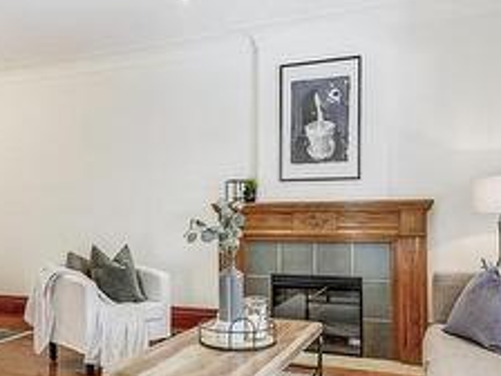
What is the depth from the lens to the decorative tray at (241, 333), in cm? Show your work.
Opposite edges: (198, 334), (275, 337)
Real size parallel to the image plane ≈ 35.6 cm
Size in the image = √((275 - 198)² + (337 - 334)²) = 77 px
Focal length ≈ 530 px
Depth = focal length × real size / size in the image = 530 × 35.6 / 77 = 245.0 cm
